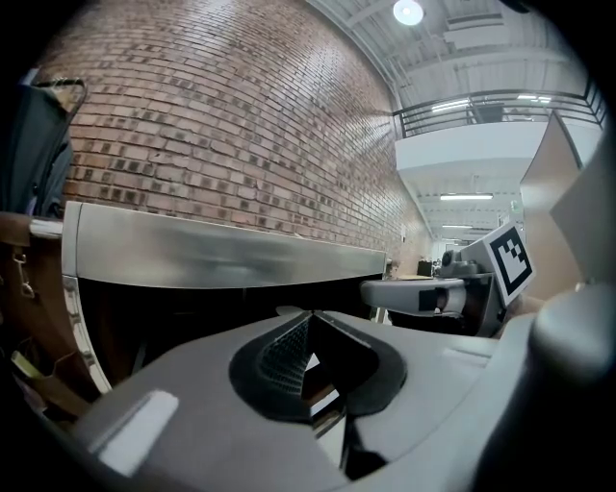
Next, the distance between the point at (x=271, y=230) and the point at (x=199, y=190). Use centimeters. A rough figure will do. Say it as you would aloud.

Thirty-nine centimetres.

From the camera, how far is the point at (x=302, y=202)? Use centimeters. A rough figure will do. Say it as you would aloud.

Eighty-seven centimetres.

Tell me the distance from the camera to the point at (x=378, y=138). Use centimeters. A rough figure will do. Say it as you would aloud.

One hundred sixty-three centimetres.

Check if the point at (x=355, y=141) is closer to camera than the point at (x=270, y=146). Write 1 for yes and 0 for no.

0

